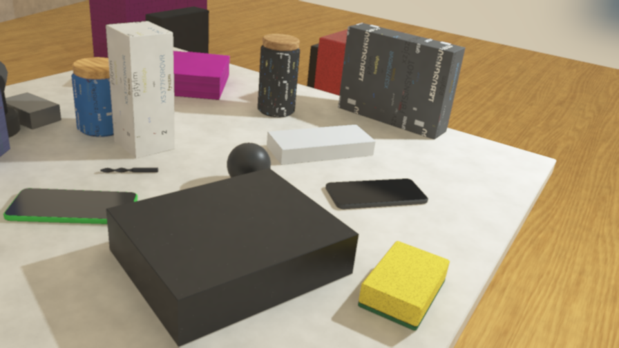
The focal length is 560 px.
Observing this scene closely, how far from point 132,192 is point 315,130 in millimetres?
348

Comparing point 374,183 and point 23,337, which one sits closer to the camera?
point 23,337

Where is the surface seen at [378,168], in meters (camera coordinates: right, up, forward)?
(0.116, 0.009, 0.942)

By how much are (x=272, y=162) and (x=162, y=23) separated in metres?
1.738

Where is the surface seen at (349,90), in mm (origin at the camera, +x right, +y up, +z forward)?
(84, 174, 1152)

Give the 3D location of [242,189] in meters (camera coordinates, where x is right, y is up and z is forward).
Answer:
(-0.086, -0.020, 0.716)

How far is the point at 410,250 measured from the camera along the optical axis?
677 millimetres

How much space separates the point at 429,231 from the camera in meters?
0.780

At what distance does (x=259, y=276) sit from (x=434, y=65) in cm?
61.5

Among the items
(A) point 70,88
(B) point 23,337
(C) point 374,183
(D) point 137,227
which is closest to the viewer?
(B) point 23,337

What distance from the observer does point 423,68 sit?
104.2 centimetres

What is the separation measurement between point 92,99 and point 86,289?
408 millimetres

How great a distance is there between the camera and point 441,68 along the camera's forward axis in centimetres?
102.2

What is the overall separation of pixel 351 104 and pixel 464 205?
1.286ft

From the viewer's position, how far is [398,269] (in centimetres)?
64.0

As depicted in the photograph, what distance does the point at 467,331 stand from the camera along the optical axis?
1.614 m

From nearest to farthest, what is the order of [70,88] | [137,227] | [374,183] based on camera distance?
[137,227]
[374,183]
[70,88]

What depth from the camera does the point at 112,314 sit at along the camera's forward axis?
57.8 centimetres

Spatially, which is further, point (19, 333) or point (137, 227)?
point (137, 227)

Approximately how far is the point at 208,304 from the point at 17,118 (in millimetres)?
581

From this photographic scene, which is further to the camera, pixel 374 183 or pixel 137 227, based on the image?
pixel 374 183

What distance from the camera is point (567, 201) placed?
2398 millimetres

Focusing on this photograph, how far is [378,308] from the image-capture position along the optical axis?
0.610 meters
